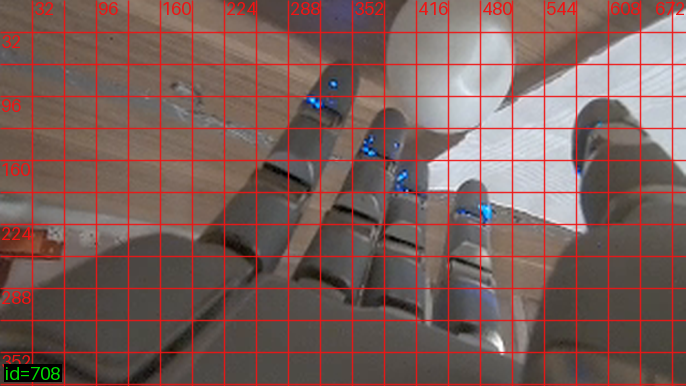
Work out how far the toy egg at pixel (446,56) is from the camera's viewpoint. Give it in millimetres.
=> 144 millimetres
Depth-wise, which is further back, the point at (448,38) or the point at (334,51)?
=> The point at (334,51)
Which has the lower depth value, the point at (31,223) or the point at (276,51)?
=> The point at (276,51)
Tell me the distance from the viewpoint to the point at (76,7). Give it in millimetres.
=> 206 millimetres
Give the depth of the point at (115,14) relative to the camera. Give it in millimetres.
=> 206 millimetres
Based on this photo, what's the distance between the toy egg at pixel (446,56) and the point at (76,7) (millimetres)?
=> 147 millimetres
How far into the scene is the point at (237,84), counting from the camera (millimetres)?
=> 243 millimetres
